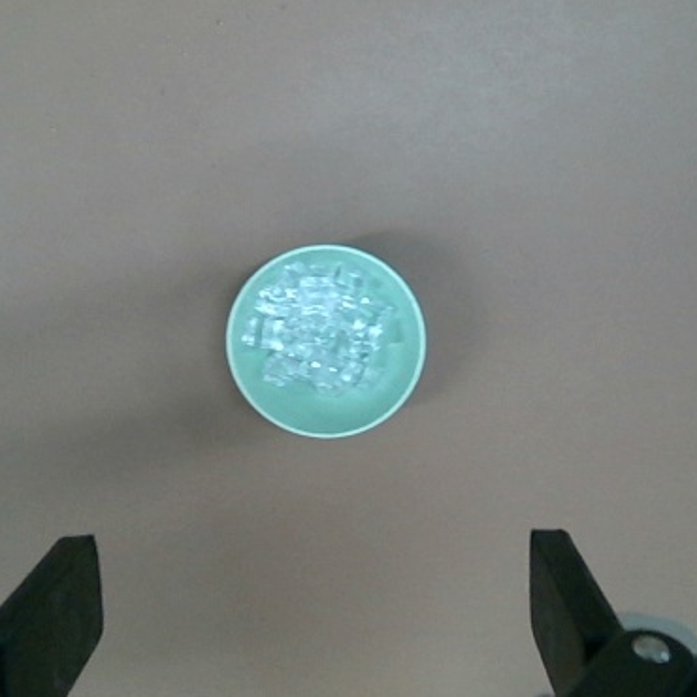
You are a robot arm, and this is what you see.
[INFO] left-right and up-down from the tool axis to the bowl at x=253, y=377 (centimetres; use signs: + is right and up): (-6.4, -5.0)
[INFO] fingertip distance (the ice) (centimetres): 35.7
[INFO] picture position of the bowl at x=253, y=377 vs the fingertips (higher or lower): higher
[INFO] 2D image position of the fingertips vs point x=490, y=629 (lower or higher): higher
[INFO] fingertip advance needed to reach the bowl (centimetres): 34.8
